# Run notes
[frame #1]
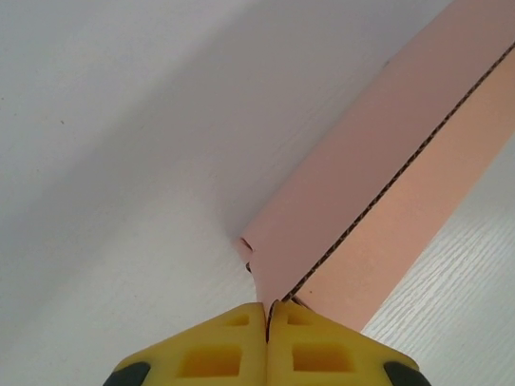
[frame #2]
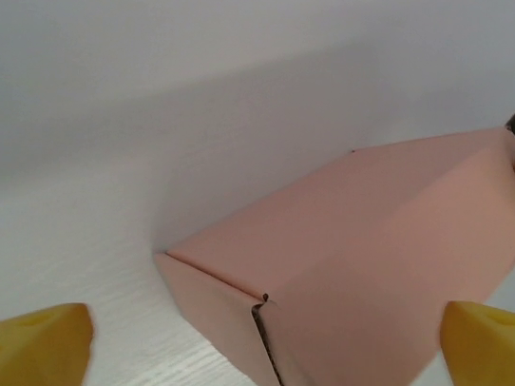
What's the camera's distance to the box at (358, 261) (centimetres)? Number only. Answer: 11.0
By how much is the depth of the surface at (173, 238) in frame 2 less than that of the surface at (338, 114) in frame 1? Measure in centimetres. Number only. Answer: 3.6
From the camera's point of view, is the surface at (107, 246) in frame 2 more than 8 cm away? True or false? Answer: true
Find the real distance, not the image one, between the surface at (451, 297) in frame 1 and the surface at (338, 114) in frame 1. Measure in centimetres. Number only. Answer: 13.1
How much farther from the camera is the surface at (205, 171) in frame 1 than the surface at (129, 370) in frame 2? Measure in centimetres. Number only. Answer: 4.1
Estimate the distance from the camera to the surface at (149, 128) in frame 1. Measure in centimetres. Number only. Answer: 22.1
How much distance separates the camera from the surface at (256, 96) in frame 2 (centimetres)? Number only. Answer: 22.0
